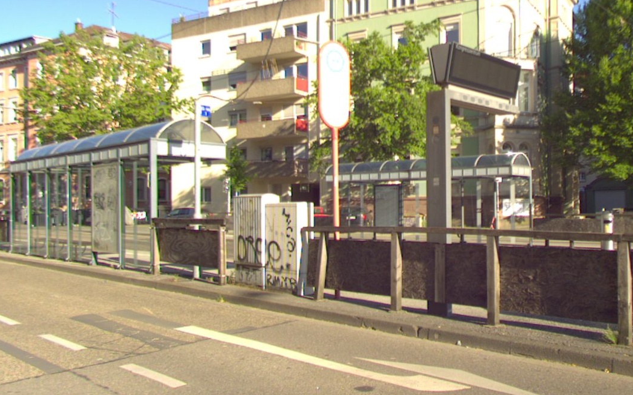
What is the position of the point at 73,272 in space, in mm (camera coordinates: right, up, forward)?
(-5086, -1543, 13563)

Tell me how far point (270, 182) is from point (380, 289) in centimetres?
3653

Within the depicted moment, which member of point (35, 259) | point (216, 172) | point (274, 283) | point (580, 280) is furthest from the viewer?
point (216, 172)

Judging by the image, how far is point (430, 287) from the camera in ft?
22.9

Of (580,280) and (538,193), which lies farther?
(538,193)

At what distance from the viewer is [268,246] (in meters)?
9.43

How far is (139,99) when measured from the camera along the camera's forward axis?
45.2 meters

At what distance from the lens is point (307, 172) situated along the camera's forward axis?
41.9 meters

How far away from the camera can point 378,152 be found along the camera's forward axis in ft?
107

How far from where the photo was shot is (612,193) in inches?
1857

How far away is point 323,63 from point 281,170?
108 ft

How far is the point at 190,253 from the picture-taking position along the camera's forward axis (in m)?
10.8

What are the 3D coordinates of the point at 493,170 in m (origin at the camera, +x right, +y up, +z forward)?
(5.57, 0.81, 18.21)

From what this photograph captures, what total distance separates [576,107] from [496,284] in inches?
1095

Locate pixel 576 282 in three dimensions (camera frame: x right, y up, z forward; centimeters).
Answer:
(252, -80, 553)

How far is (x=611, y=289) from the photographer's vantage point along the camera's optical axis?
530 cm

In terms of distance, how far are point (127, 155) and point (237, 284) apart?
14.4 feet

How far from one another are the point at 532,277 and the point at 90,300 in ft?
23.0

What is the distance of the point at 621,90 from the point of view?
1072 inches

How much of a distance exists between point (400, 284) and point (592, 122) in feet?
84.0

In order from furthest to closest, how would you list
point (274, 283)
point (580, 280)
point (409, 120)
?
point (409, 120)
point (274, 283)
point (580, 280)

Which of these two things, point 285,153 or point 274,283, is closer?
point 274,283

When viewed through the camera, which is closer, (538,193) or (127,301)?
(127,301)
